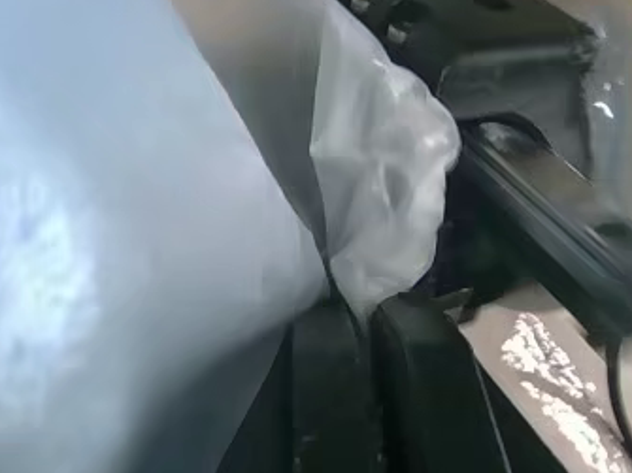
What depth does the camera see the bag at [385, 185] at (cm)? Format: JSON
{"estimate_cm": 9.3}
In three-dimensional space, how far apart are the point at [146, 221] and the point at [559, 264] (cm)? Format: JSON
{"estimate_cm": 5.6}
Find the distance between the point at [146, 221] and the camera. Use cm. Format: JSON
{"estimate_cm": 7.4}
